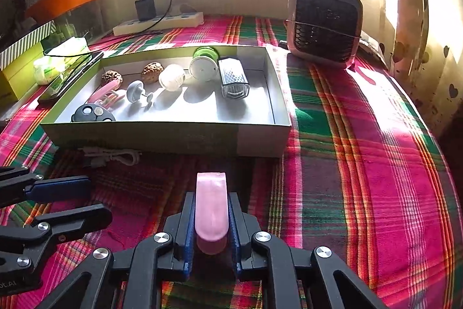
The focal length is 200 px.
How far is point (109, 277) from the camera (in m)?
0.057
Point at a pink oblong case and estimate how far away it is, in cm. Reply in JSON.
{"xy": [211, 207], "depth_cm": 10.3}
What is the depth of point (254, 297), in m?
0.092
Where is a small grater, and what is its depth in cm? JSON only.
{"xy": [233, 80], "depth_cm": 19.1}
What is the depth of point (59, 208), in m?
0.135
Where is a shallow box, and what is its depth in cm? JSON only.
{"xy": [178, 138], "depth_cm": 14.9}
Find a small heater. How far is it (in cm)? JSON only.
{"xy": [324, 24], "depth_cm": 21.1}
